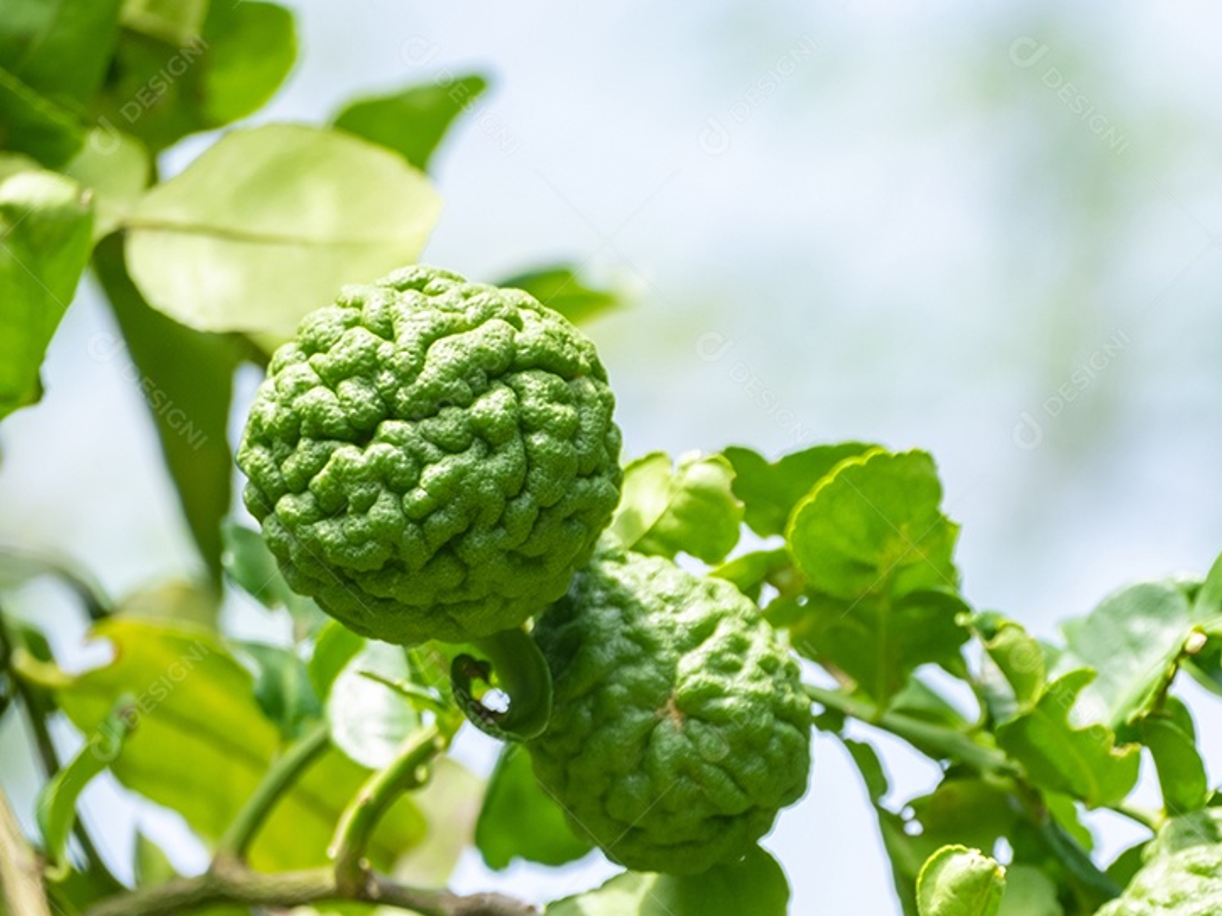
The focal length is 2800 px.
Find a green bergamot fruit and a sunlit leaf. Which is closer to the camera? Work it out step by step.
Green bergamot fruit: pixel (431, 457), depth ~ 34.3 cm
Sunlit leaf: pixel (276, 227), depth ~ 43.3 cm
Depths: 34.3 < 43.3
Answer: green bergamot fruit
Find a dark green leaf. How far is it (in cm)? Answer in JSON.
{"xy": [180, 396], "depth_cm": 48.3}
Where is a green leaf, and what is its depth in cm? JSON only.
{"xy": [215, 746], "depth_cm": 45.8}
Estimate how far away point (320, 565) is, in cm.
34.4
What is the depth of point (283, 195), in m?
0.435
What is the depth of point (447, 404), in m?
0.345
